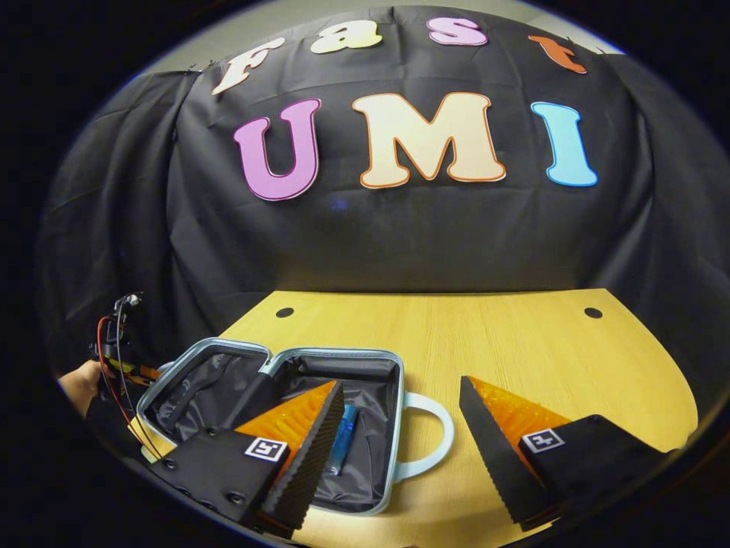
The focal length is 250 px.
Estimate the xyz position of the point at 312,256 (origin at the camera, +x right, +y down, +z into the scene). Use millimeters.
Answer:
(-153, -56, 696)

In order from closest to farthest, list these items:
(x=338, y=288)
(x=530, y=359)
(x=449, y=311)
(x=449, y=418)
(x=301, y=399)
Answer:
(x=301, y=399), (x=449, y=418), (x=530, y=359), (x=449, y=311), (x=338, y=288)

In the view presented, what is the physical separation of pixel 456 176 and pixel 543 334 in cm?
49.2

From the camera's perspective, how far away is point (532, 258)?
584mm

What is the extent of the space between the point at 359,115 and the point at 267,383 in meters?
0.710

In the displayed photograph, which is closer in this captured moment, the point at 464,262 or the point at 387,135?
the point at 387,135

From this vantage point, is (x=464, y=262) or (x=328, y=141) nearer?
(x=328, y=141)

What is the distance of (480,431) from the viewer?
0.088 meters

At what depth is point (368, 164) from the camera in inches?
22.26

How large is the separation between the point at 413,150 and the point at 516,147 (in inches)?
11.48

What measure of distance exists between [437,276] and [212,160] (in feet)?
2.802

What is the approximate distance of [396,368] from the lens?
13.84 inches

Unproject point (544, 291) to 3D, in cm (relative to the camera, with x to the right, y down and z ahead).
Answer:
(55.7, 5.8, 61.1)

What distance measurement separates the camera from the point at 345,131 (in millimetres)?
536

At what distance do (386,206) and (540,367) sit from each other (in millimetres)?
559

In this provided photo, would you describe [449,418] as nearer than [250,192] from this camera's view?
Yes

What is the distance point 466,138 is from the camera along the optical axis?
0.503m

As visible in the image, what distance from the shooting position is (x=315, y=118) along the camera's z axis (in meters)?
0.522

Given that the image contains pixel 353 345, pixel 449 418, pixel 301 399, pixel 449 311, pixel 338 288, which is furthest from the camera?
pixel 338 288

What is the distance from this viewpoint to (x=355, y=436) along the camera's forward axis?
0.949 feet

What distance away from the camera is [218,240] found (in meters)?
0.728

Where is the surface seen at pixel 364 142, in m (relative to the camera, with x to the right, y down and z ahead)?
(-0.012, -0.383, 0.544)

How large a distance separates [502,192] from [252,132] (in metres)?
0.750
